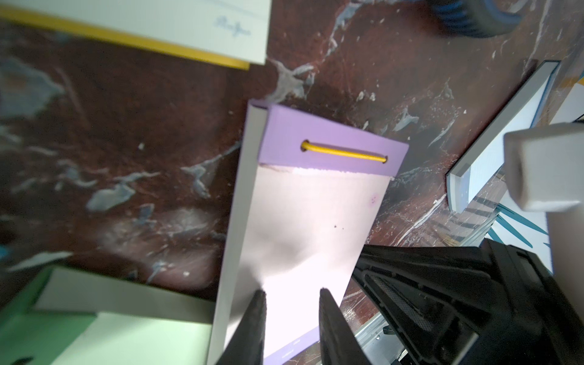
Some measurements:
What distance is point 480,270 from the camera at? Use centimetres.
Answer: 11.8 cm from the camera.
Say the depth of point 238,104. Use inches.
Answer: It's about 3.0 in away.
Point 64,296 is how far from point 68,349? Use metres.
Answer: Best guess: 0.017 m.
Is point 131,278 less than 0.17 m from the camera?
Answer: yes
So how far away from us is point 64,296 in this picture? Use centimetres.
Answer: 6.5 cm from the camera.
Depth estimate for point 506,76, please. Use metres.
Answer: The depth is 0.186 m.
